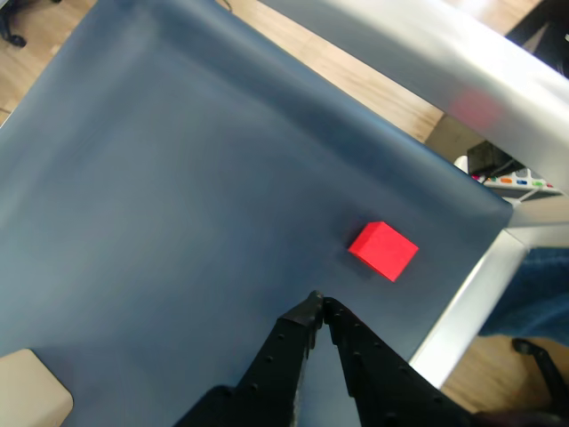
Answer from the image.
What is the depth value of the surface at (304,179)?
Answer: approximately 15.9 cm
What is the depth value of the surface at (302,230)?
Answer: approximately 15.8 cm
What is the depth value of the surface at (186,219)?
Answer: approximately 16.3 cm
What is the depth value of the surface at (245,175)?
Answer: approximately 16.1 cm
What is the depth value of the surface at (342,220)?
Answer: approximately 15.6 cm
